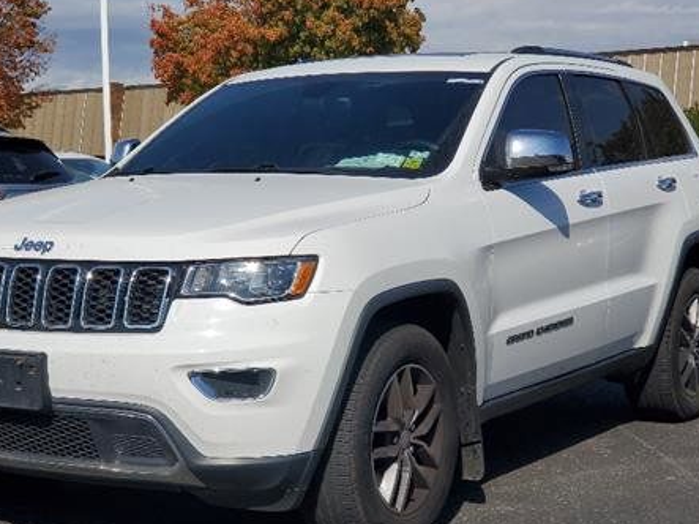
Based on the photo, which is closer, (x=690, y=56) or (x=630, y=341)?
(x=630, y=341)

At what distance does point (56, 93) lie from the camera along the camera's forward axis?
143 ft

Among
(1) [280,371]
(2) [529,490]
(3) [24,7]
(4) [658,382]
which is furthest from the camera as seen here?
(3) [24,7]

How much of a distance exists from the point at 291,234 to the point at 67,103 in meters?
40.1

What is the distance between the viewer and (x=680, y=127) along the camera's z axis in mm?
7740

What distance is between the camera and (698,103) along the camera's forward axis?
32.1 metres

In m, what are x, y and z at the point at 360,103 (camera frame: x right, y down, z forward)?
(0.05, -0.66, 6.10)

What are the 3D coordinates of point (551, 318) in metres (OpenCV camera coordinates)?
(0.83, 0.23, 6.04)

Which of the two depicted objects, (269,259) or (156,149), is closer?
(269,259)

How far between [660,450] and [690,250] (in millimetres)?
1151

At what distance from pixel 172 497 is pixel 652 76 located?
351 centimetres

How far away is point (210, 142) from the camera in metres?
6.25

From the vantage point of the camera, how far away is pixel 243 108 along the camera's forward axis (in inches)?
254

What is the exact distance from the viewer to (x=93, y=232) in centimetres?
482

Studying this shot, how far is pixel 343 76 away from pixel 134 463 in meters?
2.30

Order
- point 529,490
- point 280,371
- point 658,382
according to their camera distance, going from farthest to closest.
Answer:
point 658,382 → point 529,490 → point 280,371

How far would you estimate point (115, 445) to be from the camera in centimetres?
475

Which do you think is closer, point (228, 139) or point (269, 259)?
point (269, 259)

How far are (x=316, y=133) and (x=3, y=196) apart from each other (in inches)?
203

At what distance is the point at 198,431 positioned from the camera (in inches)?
182

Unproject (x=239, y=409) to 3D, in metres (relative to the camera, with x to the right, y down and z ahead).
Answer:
(-0.35, 0.47, 4.61)

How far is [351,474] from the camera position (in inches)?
190

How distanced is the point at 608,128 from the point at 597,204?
621mm
